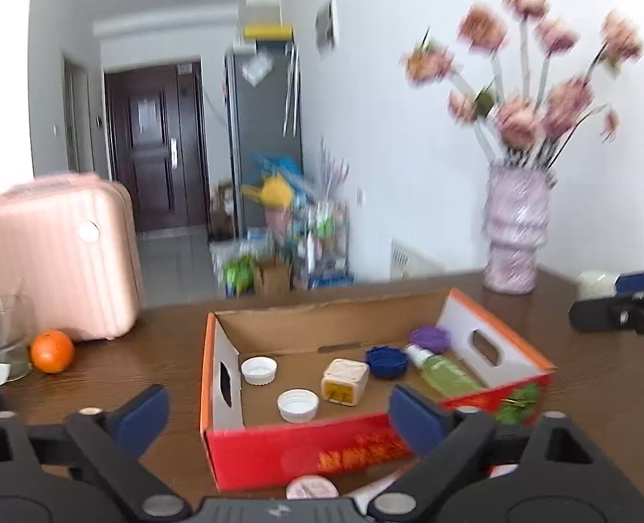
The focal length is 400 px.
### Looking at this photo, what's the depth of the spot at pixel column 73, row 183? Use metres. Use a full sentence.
The distance between the lens and the spot at pixel column 73, row 183 is 0.475 meters.

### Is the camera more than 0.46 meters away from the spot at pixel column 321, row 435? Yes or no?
no

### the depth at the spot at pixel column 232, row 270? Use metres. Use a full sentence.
The depth of the spot at pixel column 232, row 270 is 2.552 meters.

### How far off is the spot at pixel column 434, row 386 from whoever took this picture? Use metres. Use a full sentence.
The camera sees the spot at pixel column 434, row 386 at a depth of 0.409 meters.

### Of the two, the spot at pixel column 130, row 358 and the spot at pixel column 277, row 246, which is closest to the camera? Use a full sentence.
Between the spot at pixel column 130, row 358 and the spot at pixel column 277, row 246, the one more in the foreground is the spot at pixel column 130, row 358.

